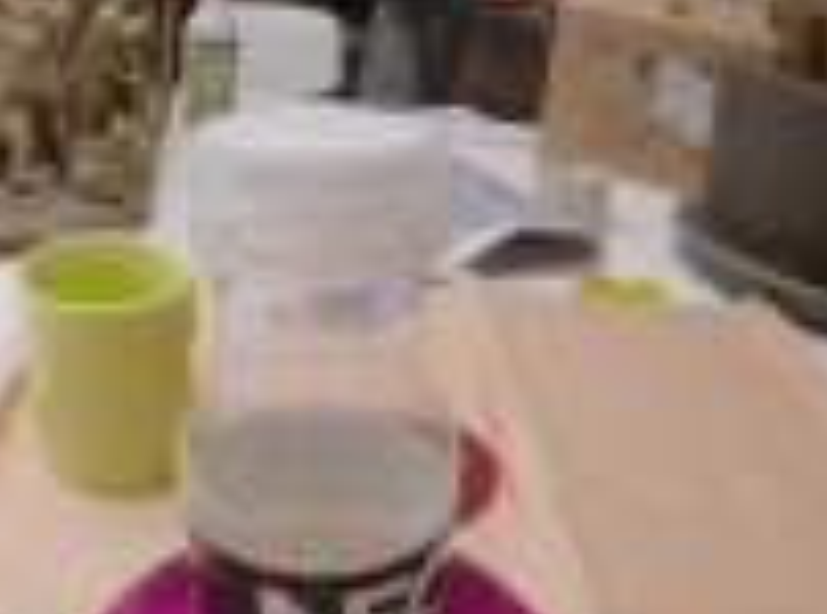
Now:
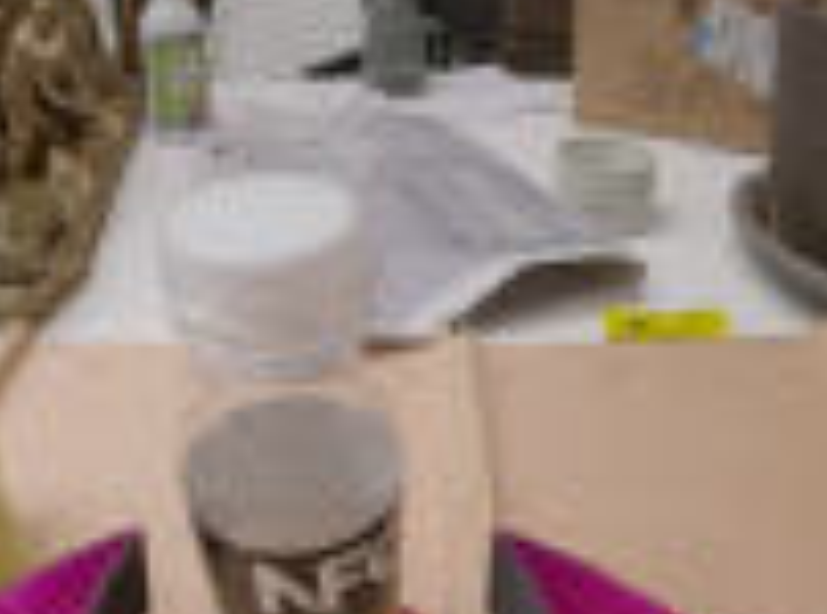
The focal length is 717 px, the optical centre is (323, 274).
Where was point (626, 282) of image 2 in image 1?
[588, 259]
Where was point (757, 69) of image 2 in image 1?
[696, 123]
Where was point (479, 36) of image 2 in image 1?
[441, 90]
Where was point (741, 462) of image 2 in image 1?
[682, 372]
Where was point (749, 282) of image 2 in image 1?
[683, 272]
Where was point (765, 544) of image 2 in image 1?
[706, 418]
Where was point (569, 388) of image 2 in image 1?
[551, 317]
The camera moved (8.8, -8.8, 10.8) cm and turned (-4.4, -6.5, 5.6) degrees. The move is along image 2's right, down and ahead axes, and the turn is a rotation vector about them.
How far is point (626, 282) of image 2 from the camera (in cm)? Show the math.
In image 1: (588, 259)
Lens distortion: too large to triangulate
Depth: about 47.0 cm
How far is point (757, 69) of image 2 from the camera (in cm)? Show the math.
In image 1: (696, 123)
Lens distortion: too large to triangulate
Depth: about 63.2 cm
